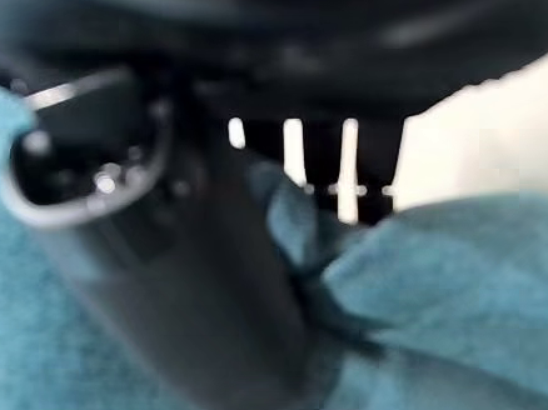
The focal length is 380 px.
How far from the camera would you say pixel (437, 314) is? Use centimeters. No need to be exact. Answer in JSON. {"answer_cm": 8}
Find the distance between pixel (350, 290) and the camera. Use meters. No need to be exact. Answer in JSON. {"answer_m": 0.09}
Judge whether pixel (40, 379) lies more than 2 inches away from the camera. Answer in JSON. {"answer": true}
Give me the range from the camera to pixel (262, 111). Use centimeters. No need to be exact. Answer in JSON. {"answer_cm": 7}
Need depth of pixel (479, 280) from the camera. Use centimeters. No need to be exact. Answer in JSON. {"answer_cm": 8}
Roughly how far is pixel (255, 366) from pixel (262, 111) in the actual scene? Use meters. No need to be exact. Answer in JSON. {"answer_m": 0.05}
